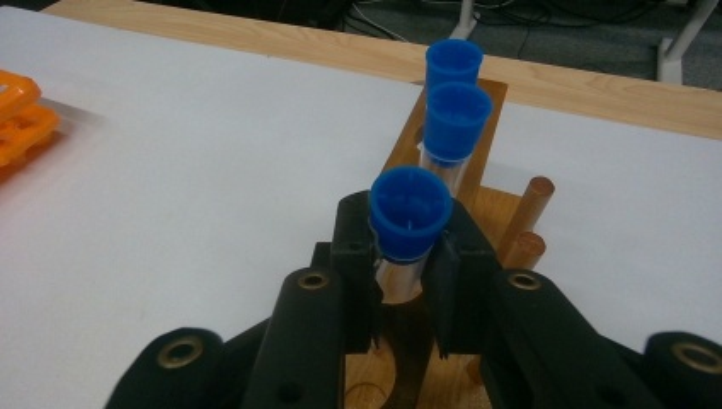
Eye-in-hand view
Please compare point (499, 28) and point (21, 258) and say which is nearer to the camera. Point (21, 258)
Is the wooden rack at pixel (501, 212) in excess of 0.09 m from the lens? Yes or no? Yes
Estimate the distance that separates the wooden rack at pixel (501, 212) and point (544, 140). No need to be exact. 0.09 m
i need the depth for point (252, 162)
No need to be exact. 0.26 m
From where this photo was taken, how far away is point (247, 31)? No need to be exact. 0.43 m
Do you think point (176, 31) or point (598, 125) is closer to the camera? Point (598, 125)
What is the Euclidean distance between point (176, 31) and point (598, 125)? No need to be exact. 0.46 m
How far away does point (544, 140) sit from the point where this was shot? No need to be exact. 0.26 m
